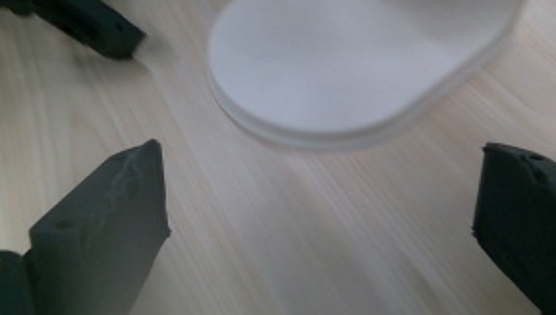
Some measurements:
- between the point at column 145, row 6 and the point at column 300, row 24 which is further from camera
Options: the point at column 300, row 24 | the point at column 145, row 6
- the point at column 145, row 6
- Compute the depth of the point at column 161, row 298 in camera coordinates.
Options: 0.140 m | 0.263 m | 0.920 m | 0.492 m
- 0.140 m
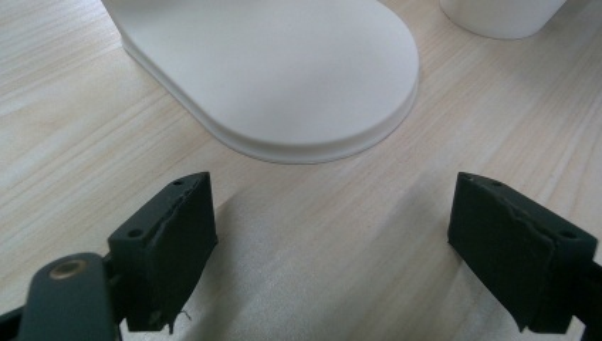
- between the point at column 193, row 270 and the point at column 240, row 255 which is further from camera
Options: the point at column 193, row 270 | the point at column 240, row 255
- the point at column 240, row 255
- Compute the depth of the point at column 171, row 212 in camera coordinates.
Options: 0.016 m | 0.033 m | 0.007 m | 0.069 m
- 0.069 m
